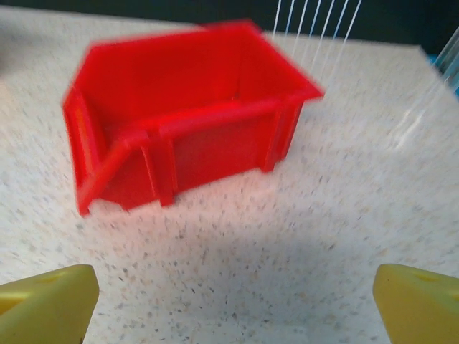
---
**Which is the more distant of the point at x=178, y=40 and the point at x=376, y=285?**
the point at x=178, y=40

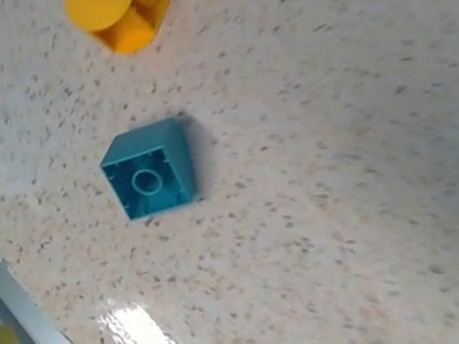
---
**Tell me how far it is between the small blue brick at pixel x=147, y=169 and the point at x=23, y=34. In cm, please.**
13.2 centimeters

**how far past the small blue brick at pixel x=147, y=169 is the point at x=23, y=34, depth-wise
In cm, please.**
7.1 centimeters

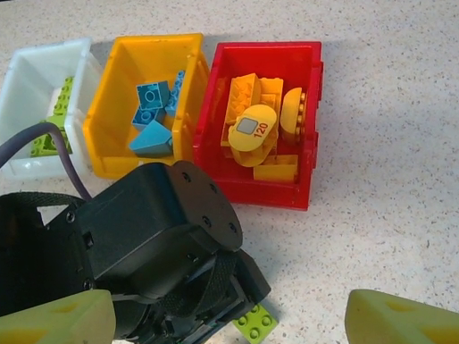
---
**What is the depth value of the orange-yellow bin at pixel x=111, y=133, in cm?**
44.0 centimeters

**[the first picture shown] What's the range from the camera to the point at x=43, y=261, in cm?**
18.6 centimeters

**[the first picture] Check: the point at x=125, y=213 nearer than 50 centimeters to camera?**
yes

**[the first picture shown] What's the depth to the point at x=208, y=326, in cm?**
17.0 centimeters

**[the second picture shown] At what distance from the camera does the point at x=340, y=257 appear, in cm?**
25.3 centimeters

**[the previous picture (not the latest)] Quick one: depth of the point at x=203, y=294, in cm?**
27.0 centimeters

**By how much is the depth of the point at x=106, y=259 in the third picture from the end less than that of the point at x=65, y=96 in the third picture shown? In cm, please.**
31.6 centimeters

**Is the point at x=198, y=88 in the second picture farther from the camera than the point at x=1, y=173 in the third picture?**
no

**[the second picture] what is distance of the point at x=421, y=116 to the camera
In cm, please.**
25.3 centimeters

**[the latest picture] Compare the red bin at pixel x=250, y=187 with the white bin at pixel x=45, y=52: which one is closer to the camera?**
the red bin

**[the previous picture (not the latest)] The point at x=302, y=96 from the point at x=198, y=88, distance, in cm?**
5.2 centimeters

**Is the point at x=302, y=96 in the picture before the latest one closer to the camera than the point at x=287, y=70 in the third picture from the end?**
no

